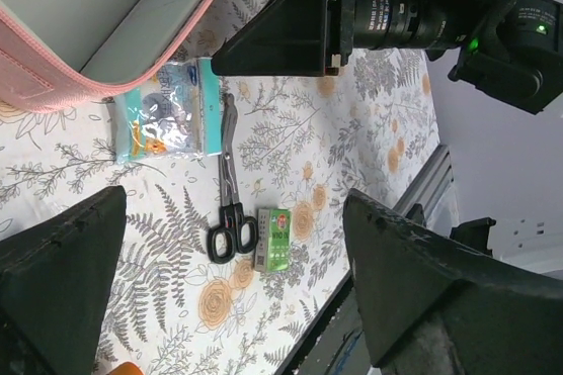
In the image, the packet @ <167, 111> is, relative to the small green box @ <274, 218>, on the left.
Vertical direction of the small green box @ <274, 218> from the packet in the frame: down
